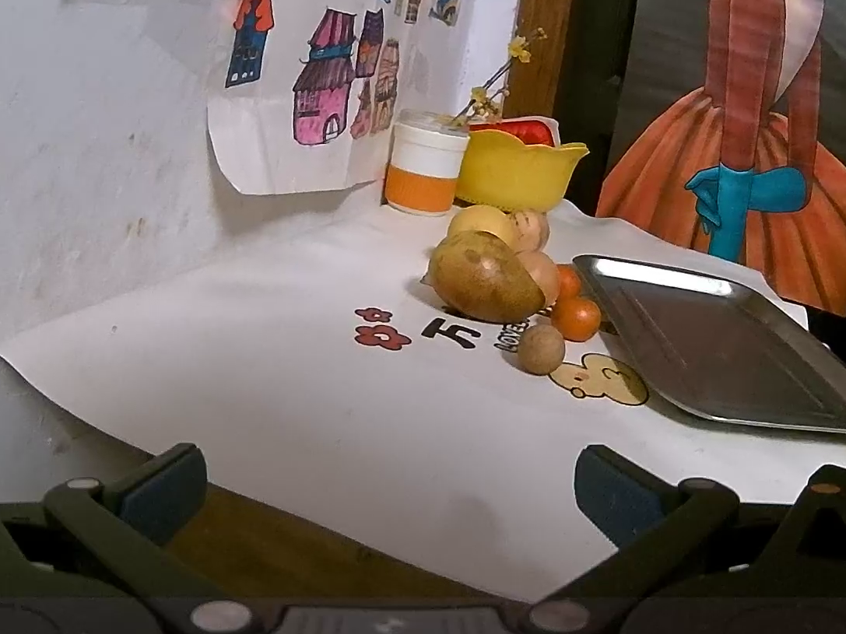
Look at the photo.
The true width of the small brown kiwi-like fruit seen at column 542, row 347 is 26 millimeters.
